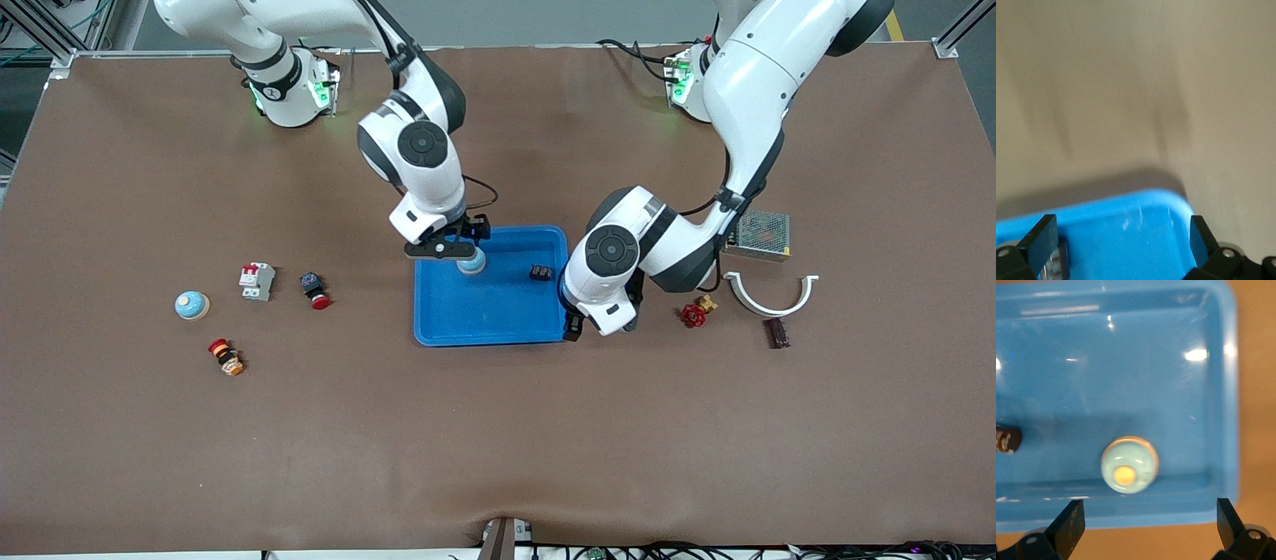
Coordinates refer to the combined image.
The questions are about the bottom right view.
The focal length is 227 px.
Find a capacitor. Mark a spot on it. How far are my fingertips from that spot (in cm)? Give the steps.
Where the fingertips would meet: pixel (1150, 502), depth ≈ 16.4 cm
Capacitor: pixel (997, 439), depth ≈ 24.9 cm
Forward = object depth − fingertip depth = 24.9 − 16.4 = 8.5 cm
Right of the fingertips ≈ -17.5 cm
Down from the fingertips ≈ -3.9 cm
Distance = √(forward² + right² + down²) = √(8.5² + (-17.5)² + (-3.9)²) = 19.8 cm
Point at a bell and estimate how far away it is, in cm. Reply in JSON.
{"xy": [1129, 465], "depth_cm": 23.4}
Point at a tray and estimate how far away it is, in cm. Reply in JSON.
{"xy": [1222, 385], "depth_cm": 23.3}
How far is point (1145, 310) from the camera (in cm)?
24.5
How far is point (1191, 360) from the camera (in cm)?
25.4
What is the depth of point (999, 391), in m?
0.262
